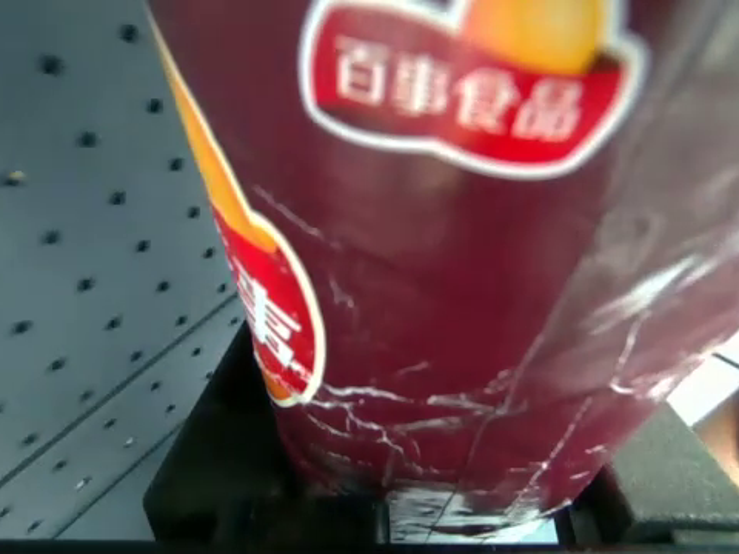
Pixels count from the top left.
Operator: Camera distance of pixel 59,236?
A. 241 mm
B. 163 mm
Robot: B
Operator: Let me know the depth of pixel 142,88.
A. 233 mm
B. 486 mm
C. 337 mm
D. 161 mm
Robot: D
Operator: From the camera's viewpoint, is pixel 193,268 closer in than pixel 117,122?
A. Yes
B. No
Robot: B
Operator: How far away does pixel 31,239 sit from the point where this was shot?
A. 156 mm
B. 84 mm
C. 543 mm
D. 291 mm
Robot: A
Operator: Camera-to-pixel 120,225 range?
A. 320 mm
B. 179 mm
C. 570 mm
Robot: B
